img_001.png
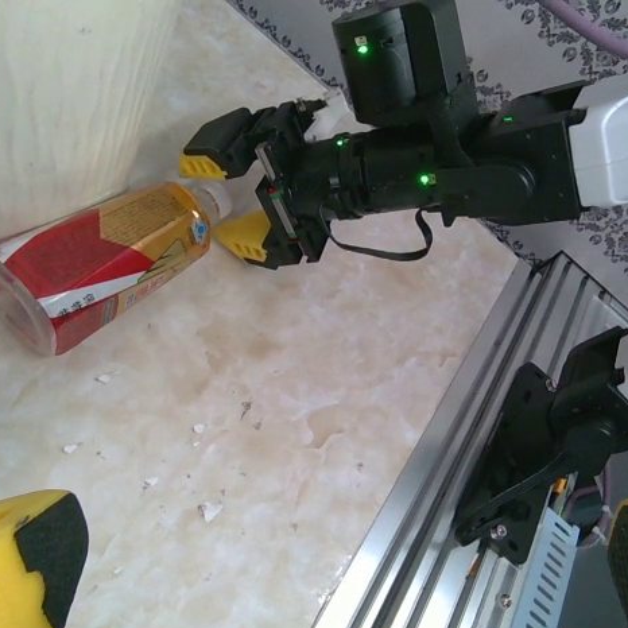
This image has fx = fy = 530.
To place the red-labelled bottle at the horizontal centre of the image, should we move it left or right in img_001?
Right
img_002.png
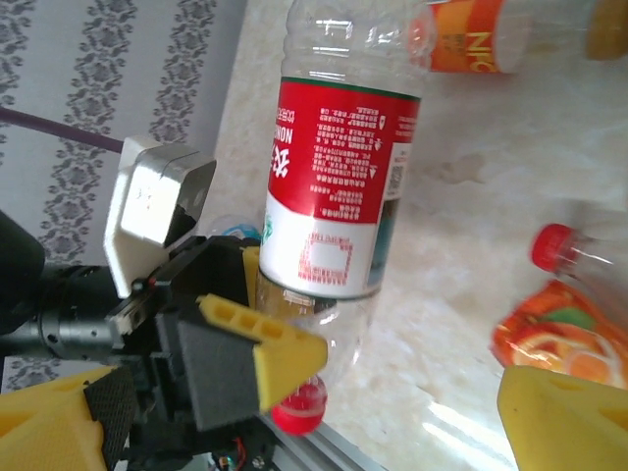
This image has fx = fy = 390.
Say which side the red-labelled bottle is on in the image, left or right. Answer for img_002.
Right
